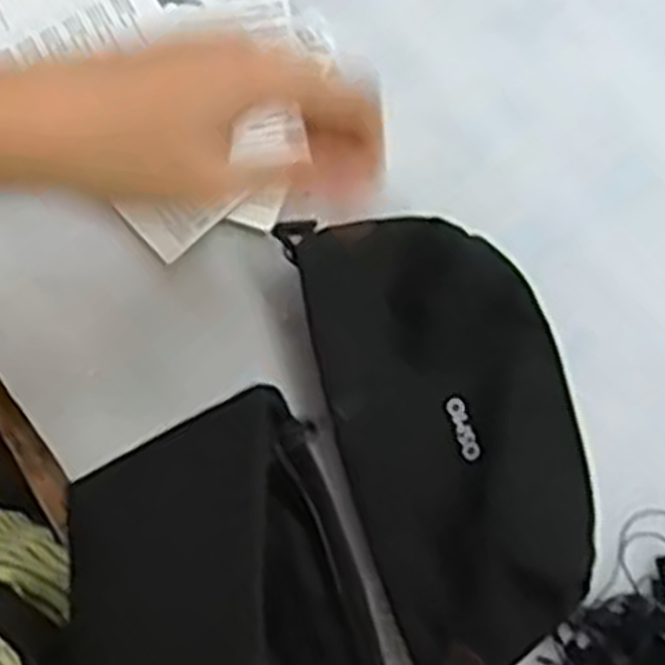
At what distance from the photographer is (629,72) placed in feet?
1.627

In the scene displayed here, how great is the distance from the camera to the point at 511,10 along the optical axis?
49.3 centimetres

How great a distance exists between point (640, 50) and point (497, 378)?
18.7 cm

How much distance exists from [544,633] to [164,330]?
20.3cm

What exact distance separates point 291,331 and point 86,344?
0.305 feet

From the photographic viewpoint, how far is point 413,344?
17.20 inches

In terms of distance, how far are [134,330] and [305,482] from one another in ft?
0.444

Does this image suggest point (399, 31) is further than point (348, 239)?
Yes

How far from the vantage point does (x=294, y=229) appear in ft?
1.465

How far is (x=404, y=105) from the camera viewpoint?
0.492 m

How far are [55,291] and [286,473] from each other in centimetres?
15.5

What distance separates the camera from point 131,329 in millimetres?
451

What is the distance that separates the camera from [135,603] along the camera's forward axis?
0.344 m

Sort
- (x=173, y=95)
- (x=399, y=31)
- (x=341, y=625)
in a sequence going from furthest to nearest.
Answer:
(x=399, y=31)
(x=341, y=625)
(x=173, y=95)

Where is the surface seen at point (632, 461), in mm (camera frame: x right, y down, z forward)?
(130, 55, 461)

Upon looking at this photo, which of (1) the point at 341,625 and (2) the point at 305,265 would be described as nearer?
(1) the point at 341,625

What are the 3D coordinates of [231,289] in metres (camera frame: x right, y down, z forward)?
(-0.046, -0.020, 0.458)

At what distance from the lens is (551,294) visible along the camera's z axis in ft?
1.571

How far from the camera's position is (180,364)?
453 millimetres

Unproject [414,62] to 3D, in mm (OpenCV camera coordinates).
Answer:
(40, -133, 491)

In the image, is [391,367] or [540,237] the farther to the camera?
[540,237]

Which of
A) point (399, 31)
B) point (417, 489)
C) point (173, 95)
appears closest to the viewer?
point (173, 95)

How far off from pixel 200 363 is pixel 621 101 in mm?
239
